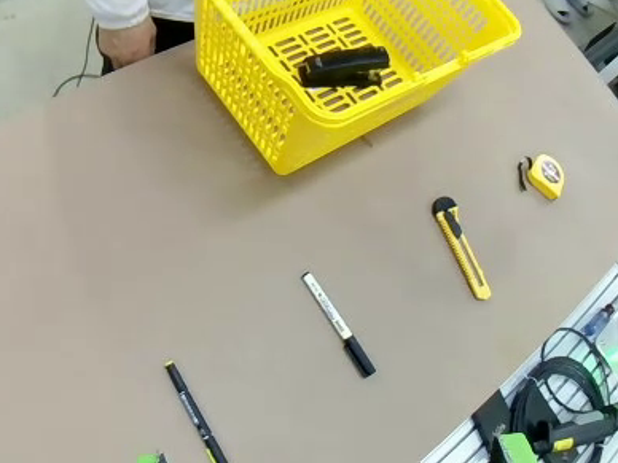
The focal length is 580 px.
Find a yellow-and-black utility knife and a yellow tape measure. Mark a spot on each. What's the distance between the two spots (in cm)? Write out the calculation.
Yellow-and-black utility knife: at (462, 245), depth ≈ 72.1 cm
Yellow tape measure: at (543, 174), depth ≈ 79.2 cm
Gap across the image ≈ 19.3 cm
Depth gap = 79.2 − 72.1 = 7.1 cm
Total distance = √(gap across the image² + depth gap²) = √(19.3² + 7.1²) = 20.6 cm
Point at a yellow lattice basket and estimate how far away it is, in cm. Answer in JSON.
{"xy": [344, 21], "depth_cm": 78.9}
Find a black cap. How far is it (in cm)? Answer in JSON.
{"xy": [359, 357], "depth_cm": 63.8}
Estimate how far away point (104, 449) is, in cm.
54.0
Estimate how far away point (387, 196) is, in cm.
72.2
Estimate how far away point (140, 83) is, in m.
0.671
